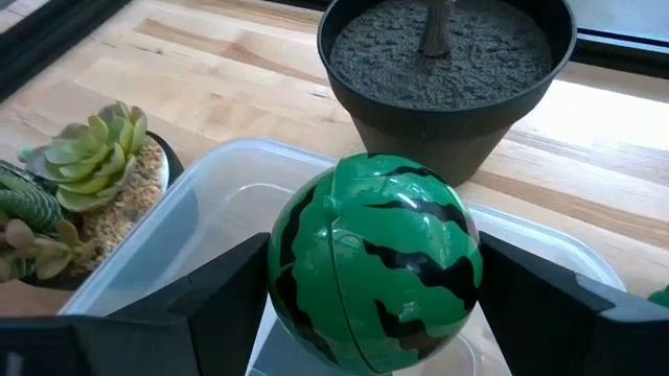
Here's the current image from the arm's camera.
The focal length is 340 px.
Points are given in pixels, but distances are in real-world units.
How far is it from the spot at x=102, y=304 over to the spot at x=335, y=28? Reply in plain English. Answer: That's roughly 0.173 m.
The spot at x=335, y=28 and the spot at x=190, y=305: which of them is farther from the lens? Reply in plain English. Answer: The farther one is the spot at x=335, y=28.
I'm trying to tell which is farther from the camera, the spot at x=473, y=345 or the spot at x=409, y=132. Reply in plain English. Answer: That's the spot at x=473, y=345.
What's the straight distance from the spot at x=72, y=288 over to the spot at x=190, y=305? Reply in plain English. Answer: Estimated: 0.164 m.
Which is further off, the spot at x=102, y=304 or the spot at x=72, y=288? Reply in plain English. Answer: The spot at x=72, y=288 is the farther one.
